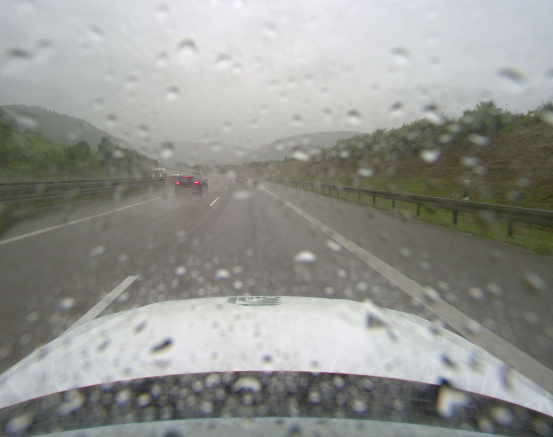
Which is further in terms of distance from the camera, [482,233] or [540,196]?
[540,196]

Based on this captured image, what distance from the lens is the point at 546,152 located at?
14918 millimetres

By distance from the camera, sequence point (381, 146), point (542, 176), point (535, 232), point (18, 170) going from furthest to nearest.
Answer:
point (18, 170), point (381, 146), point (542, 176), point (535, 232)

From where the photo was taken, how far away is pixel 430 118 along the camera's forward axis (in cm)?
2686

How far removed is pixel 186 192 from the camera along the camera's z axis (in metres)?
19.7

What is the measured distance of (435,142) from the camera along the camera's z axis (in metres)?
24.9

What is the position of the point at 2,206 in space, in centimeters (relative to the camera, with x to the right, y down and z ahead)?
(-1245, -53, 1388)

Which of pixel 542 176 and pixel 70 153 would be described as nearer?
pixel 542 176

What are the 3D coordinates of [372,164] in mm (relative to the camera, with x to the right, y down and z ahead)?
(9505, -5511, 33395)

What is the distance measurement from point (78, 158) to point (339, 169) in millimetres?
58881

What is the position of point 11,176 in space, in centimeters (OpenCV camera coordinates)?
(-3759, -572, 4285)

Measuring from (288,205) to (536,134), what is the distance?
12.8m

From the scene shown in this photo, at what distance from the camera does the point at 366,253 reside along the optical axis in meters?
6.40

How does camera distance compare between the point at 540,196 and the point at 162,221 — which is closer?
the point at 162,221

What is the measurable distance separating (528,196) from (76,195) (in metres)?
21.5

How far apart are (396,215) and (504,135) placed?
1264 cm

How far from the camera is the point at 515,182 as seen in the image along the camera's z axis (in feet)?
45.2

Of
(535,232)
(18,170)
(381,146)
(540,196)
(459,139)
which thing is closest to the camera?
(535,232)

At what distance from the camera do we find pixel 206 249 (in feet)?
22.4

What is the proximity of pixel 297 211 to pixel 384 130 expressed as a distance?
2675cm

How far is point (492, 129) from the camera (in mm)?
21164

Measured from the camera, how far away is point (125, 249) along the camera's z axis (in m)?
6.67

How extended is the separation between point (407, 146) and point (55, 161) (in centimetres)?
5947
